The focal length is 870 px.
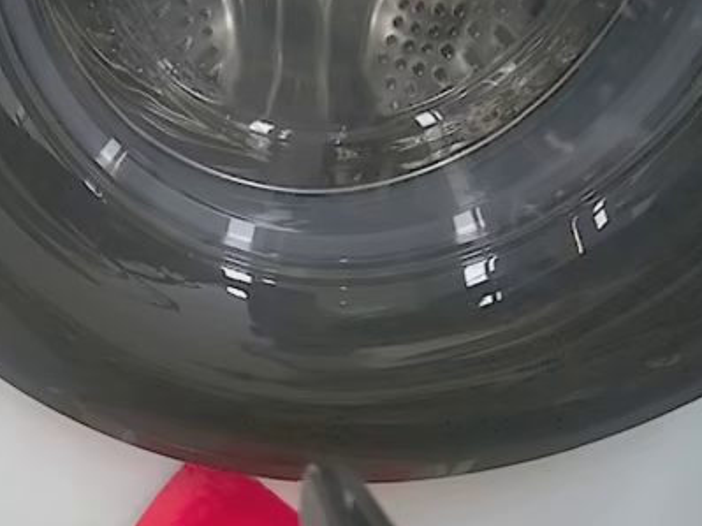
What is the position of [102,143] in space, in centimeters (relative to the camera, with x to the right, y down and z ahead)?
(-10.9, -5.4, 38.0)

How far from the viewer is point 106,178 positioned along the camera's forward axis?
37.9 centimetres

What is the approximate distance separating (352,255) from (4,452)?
0.720ft

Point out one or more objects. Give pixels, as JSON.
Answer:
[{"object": "empty-looking steel drum", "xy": [233, 4]}]

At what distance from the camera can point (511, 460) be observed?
419 millimetres

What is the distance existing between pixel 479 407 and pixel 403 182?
0.350 ft

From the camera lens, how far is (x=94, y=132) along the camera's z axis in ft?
1.24

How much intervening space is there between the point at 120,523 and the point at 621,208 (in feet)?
0.99

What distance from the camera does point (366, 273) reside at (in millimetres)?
405

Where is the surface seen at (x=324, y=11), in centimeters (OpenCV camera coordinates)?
(-1.2, -10.5, 38.1)

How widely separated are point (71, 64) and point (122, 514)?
0.26 metres

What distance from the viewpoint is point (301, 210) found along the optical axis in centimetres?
40.8

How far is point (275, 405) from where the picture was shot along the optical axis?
39.6cm

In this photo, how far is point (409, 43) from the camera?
39.1 cm

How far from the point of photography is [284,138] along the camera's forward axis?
40.3cm
